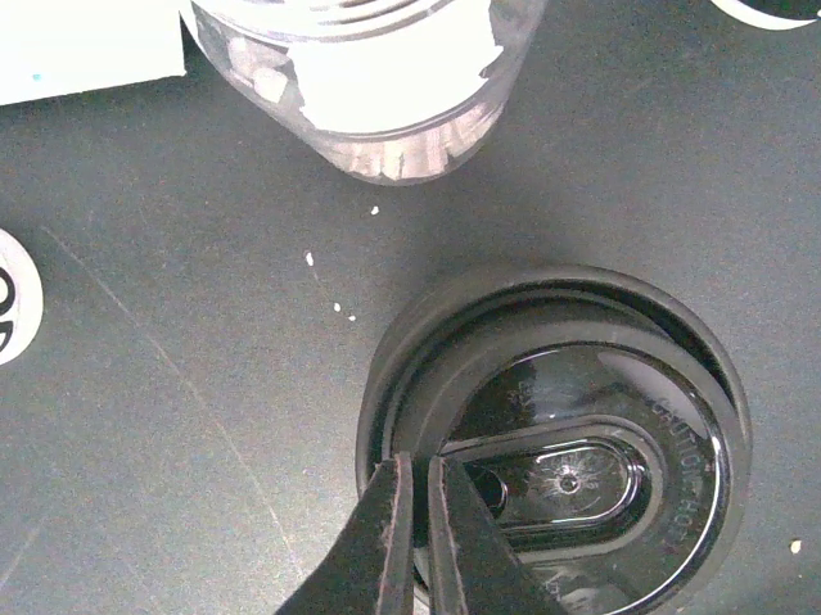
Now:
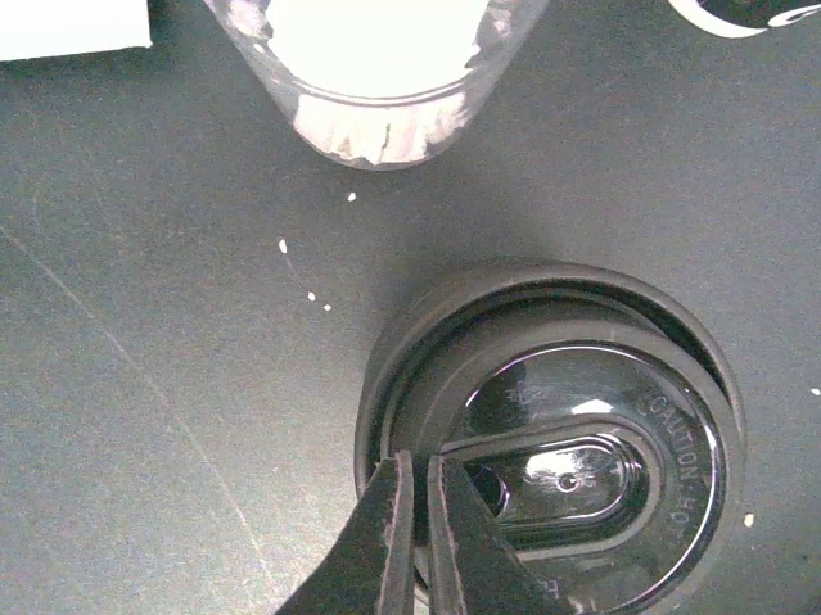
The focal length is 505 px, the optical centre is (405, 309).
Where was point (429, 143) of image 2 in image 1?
[450, 155]
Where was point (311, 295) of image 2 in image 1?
[337, 306]
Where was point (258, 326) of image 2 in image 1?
[287, 336]
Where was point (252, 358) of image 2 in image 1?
[282, 366]
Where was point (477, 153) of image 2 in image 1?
[499, 164]
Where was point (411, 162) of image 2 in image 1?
[432, 176]
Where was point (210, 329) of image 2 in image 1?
[243, 338]
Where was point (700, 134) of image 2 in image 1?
[740, 135]
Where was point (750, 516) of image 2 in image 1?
[798, 543]
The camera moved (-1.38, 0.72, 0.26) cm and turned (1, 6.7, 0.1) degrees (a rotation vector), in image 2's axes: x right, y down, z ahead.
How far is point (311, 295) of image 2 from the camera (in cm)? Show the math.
Match in image 1: (337, 306)
Lens distortion: small
Corrected for the turn = (337, 306) rotated by (-1, -6.7, -0.1) degrees = (276, 315)
Disparity in x = 276 − 311 = -35 px
Pixels from centre = 276 − 405 = -129 px
Depth = (focal length × move right − pixels from centre × move ahead) / disparity = (505 × (-1.38) − (-129) × 0.26) / (-35) = (-696.9 − (-33.54)) / (-35) = -663.36 / (-35) = 19.0 cm
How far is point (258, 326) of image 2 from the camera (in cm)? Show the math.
Match in image 1: (287, 336)
Lens distortion: small
Corrected for the turn = (287, 336) rotated by (-1, -6.7, -0.1) degrees = (223, 346)
Disparity in x = 223 − 258 = -35 px
Pixels from centre = 223 − 405 = -182 px
Depth = (focal length × move right − pixels from centre × move ahead) / disparity = (505 × (-1.38) − (-182) × 0.26) / (-35) = (-696.9 − (-47.32)) / (-35) = -649.58 / (-35) = 18.6 cm
